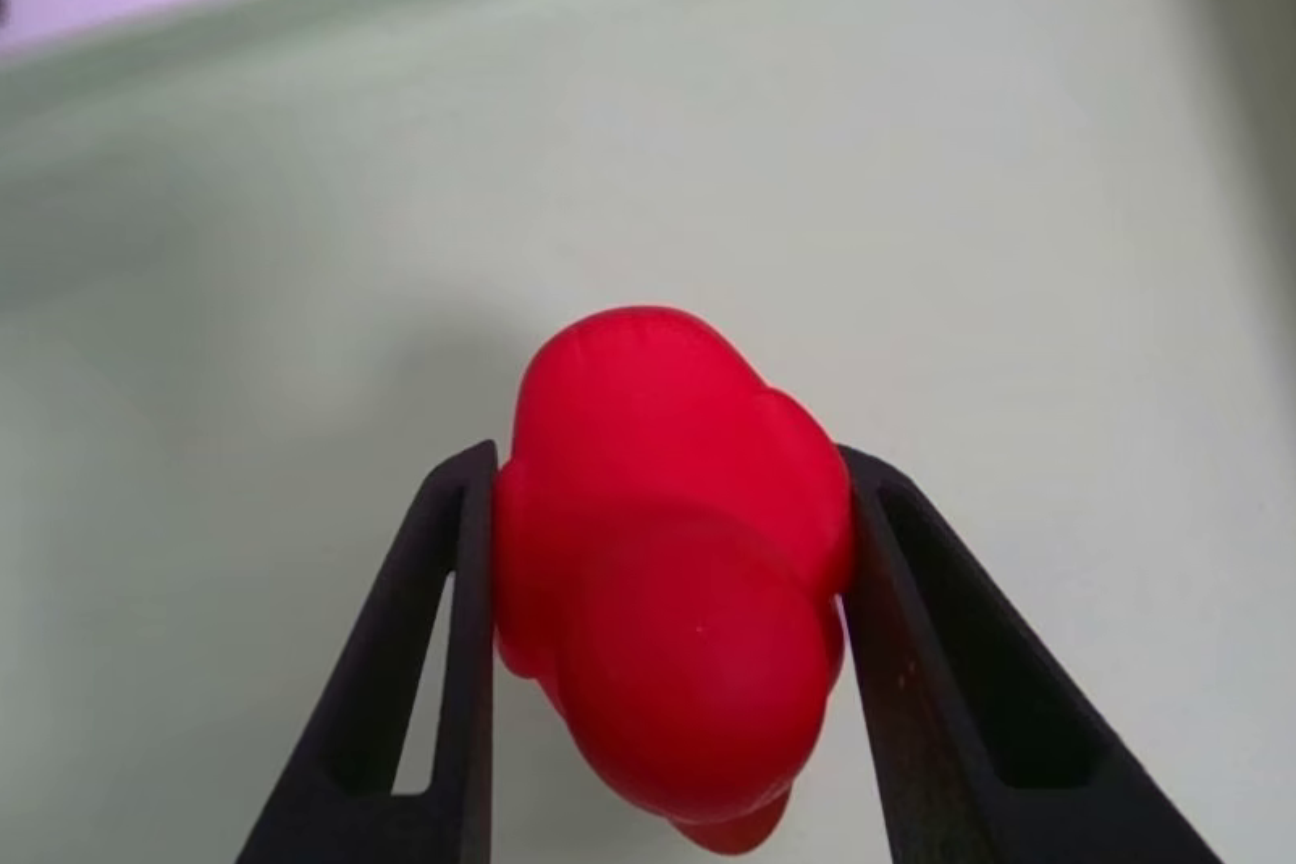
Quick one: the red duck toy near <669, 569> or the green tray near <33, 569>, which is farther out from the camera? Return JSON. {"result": "green tray"}
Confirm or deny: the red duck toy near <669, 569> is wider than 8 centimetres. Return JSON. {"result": false}
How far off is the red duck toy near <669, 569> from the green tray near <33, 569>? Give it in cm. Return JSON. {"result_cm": 13.2}
